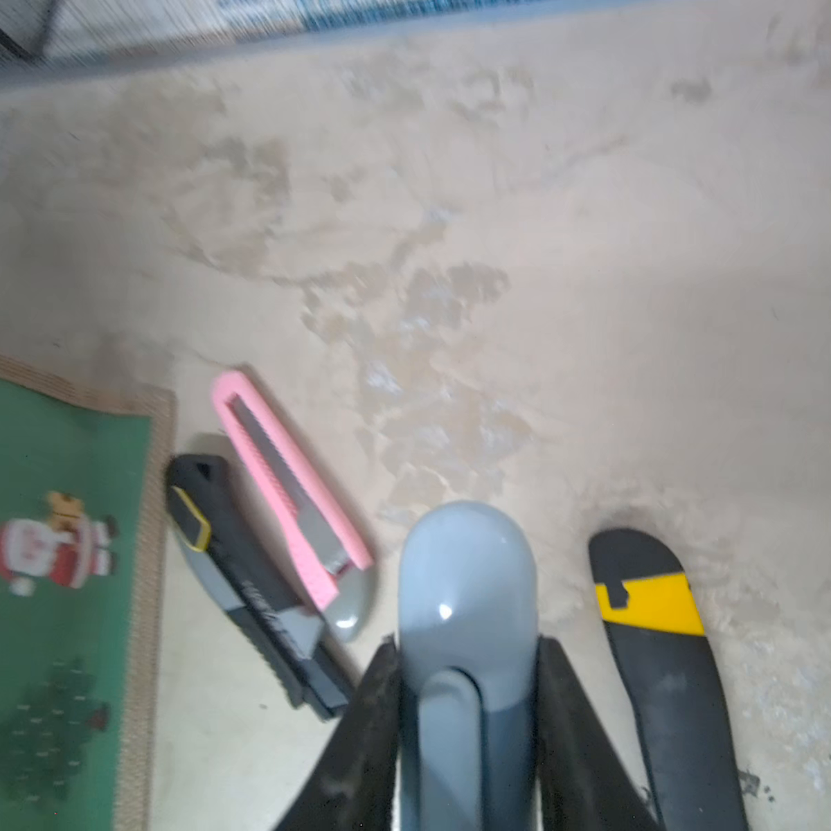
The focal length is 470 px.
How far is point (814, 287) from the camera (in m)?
0.23
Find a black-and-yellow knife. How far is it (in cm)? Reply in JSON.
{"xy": [642, 590], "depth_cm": 19.8}
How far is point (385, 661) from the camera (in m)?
0.09
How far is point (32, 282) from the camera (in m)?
0.35
